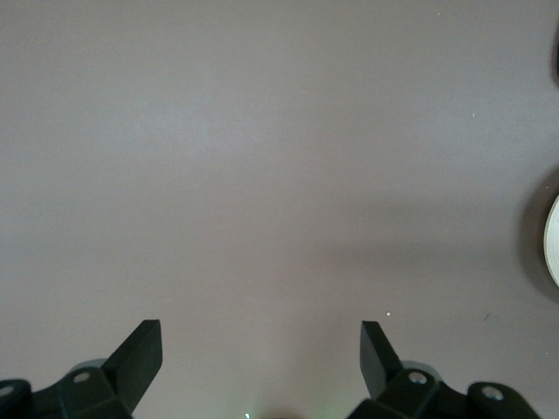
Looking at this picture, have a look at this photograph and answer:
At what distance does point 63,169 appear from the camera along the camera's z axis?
639 millimetres

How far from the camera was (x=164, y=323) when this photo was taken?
67.9cm

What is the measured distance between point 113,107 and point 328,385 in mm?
679

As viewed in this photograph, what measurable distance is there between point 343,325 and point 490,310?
0.28m

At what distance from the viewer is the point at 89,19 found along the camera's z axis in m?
0.59

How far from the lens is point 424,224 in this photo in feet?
2.04

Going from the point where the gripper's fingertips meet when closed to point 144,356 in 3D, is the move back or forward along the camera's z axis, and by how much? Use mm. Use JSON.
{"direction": "back", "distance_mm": 31}

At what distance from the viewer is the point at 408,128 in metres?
0.60

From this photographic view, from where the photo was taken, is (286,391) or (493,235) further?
(286,391)

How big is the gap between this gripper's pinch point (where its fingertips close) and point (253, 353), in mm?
563

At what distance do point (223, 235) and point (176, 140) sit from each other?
0.19 m

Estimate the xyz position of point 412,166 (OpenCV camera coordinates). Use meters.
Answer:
(0.234, -0.085, 0.606)

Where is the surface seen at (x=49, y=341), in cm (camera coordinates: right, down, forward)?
(-48.5, 26.7, 69.8)

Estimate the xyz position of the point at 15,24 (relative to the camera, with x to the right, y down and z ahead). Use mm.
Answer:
(-475, -337, 601)

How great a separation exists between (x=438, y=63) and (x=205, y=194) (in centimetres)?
47.1

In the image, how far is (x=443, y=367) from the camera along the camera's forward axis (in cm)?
66.3

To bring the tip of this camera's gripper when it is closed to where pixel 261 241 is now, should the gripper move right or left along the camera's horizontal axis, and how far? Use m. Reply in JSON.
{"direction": "left", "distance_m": 0.029}

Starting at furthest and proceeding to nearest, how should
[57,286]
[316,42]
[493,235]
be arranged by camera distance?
1. [57,286]
2. [493,235]
3. [316,42]

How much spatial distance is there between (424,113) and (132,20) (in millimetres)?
539

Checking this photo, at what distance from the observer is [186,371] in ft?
2.27

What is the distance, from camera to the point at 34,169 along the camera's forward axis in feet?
2.10

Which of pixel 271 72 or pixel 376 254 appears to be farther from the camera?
pixel 376 254

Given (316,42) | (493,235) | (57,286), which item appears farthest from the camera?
(57,286)

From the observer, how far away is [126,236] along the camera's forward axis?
0.65m

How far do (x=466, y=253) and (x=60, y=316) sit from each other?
2.663 ft

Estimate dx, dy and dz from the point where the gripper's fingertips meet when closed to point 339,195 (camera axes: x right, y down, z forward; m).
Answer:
(0.115, -0.094, 0.455)

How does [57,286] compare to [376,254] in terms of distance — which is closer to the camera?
[376,254]
